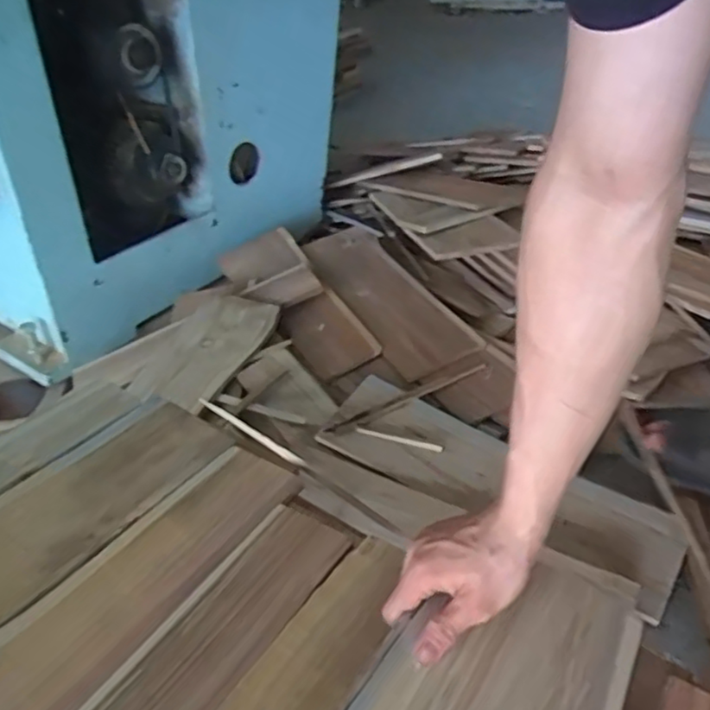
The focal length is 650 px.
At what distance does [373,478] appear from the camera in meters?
0.964

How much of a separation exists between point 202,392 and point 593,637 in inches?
31.30

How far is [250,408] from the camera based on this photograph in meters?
1.076

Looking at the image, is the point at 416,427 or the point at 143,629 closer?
the point at 143,629

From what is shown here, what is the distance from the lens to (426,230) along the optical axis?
1.322m

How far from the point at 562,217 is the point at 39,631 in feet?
1.791

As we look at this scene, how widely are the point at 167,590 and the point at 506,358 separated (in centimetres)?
71.7

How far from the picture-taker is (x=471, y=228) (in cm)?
130.9

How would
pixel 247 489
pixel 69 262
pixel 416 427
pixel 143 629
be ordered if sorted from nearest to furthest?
1. pixel 143 629
2. pixel 247 489
3. pixel 416 427
4. pixel 69 262

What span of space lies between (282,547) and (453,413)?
49.7cm

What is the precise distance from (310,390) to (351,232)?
52.6cm

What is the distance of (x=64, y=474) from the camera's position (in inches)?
28.93

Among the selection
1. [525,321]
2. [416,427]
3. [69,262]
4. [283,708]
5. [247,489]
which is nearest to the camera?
[525,321]

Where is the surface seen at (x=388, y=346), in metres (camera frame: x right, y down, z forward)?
(0.059, -0.015, 1.175)

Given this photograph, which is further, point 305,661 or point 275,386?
point 275,386

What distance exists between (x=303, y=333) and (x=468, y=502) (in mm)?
448

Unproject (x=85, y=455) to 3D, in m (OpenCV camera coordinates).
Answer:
(-0.318, 0.119, 0.760)

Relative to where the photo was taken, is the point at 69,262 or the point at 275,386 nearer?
the point at 275,386

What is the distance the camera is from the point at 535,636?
49.4 cm

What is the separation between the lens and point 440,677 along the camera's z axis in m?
0.461

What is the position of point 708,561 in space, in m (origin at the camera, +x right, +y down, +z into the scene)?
(0.446, 0.261, 0.855)

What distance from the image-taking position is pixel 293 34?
4.745 ft

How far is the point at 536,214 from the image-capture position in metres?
0.376
